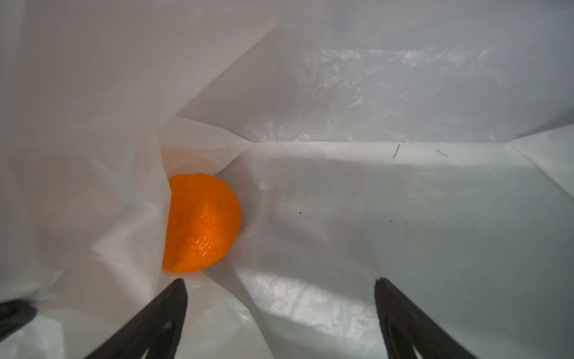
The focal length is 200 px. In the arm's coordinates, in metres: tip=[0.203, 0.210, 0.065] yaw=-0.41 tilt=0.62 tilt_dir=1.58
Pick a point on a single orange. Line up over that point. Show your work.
Single orange: pixel (202, 223)
Spot straight below the gripper: (299, 255)
Error right in the picture ≈ -0.063 m
Error up in the picture ≈ 0.022 m
Picture right, in the arm's axes = (cos(yaw), sin(yaw)) = (cos(-0.41), sin(-0.41)) = (0.917, -0.399)
Picture up, in the arm's axes = (-sin(yaw), cos(yaw)) = (0.399, 0.917)
Move = error right * picture right + error up * picture up = -0.063 * (0.917, -0.399) + 0.022 * (0.399, 0.917) = (-0.049, 0.045) m
New position = tip + move = (0.203, 0.210) + (-0.049, 0.045) = (0.154, 0.255) m
Distance to move = sqrt((-0.049)^2 + 0.045^2) = 0.067 m
Lined up before the move (within 0.02 m)? 0.067 >= 0.02, so no
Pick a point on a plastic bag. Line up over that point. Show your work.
Plastic bag: pixel (372, 93)
Spot straight below the gripper: (299, 255)
Error right in the picture ≈ 0.053 m
Error up in the picture ≈ 0.106 m
Picture right, in the arm's axes = (cos(yaw), sin(yaw)) = (cos(-0.41), sin(-0.41)) = (0.917, -0.399)
Picture up, in the arm's axes = (-sin(yaw), cos(yaw)) = (0.399, 0.917)
Move = error right * picture right + error up * picture up = 0.053 * (0.917, -0.399) + 0.106 * (0.399, 0.917) = (0.091, 0.076) m
New position = tip + move = (0.203, 0.210) + (0.091, 0.076) = (0.294, 0.286) m
Distance to move = sqrt(0.091^2 + 0.076^2) = 0.119 m
Lined up before the move (within 0.02 m)? 0.119 >= 0.02, so no
